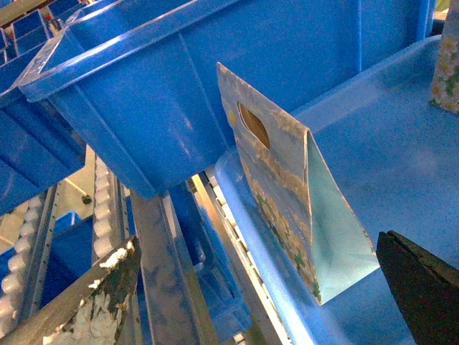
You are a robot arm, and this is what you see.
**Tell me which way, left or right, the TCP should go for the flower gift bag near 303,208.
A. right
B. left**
A

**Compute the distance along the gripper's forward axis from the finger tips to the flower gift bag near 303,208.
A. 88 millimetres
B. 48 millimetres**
B

